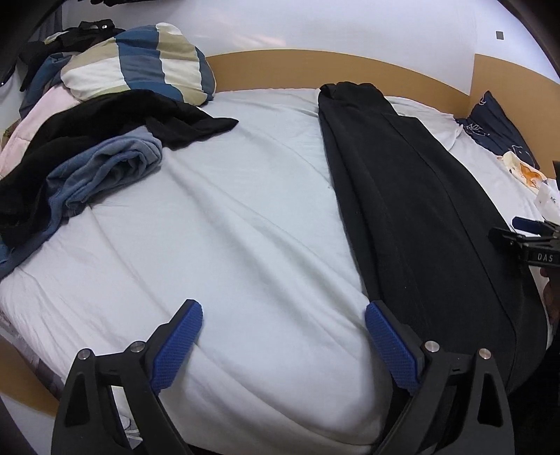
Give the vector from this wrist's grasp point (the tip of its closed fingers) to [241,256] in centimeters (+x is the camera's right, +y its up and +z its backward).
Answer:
(-3.0, 2.3, -2.5)

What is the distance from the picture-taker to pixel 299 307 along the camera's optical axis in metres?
0.126

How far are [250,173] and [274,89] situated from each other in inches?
33.81

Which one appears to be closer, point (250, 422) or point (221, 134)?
point (250, 422)

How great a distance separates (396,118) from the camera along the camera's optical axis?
1.288 feet

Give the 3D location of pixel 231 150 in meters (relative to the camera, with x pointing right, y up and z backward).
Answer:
(-0.077, 0.137, -0.300)

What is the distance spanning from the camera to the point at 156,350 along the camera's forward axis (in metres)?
0.064

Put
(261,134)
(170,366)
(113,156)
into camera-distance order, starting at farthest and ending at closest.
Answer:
(261,134) → (113,156) → (170,366)

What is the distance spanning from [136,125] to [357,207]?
1.283 ft

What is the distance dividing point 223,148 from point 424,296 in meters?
0.323

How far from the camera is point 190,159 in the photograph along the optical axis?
0.285 meters

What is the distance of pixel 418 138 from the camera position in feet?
1.054

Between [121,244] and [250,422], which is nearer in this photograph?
[250,422]

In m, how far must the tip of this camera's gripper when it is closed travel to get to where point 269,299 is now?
0.008

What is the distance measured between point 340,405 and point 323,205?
16.9cm

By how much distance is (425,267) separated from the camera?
146 millimetres

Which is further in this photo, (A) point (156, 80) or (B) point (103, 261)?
(A) point (156, 80)

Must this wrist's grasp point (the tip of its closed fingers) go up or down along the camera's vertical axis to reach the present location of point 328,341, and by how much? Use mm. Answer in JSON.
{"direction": "down", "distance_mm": 22}

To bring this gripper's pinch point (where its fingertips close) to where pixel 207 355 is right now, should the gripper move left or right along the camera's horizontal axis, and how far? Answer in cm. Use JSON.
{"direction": "left", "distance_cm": 4.1}

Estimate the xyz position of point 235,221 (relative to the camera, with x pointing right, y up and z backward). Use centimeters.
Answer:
(-4.0, 1.6, -18.0)

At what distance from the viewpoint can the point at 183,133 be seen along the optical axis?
32.8 centimetres

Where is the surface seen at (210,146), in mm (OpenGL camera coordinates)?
(-119, 154, -315)

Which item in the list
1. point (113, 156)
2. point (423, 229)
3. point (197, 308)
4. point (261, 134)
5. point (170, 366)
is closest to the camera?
point (170, 366)

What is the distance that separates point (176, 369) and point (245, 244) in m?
0.105

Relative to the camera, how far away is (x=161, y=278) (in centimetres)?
14.0

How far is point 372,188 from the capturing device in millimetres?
198

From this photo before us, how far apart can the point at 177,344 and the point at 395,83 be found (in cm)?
126.6
